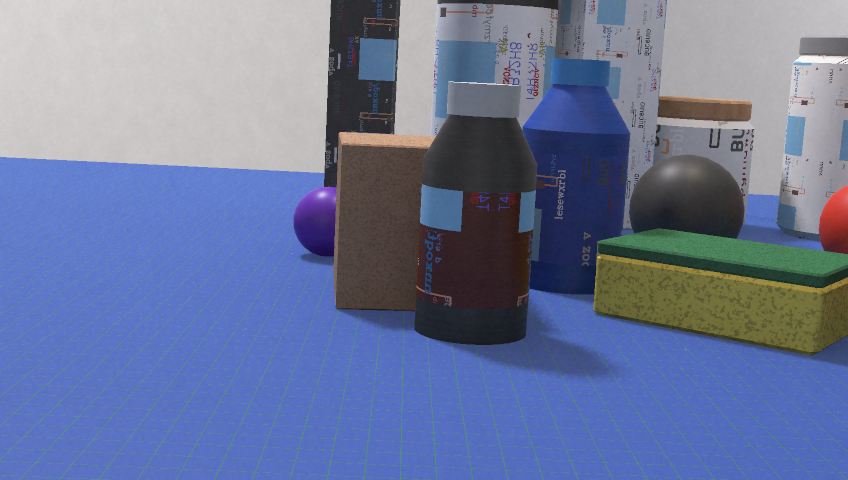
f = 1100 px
The sponge seen at x=725, y=288 and the ball seen at x=688, y=198 are 6 inches apart.
The camera sees the bottle seen at x=576, y=175 at a depth of 22 inches.
The actual distance between pixel x=636, y=155 and the bottle seen at x=576, y=175 is close to 10 inches.
Comparing how far the ball seen at x=688, y=198 and the sponge seen at x=725, y=288 are from the camera, the farther is the ball.
Relative to the camera, pixel x=667, y=378 sits at a depth of 16 inches.
The 3D distance between pixel x=418, y=128 and pixel x=359, y=306 comes to 137 inches.
The distance from the camera to pixel x=636, y=155 comes out to 31 inches.
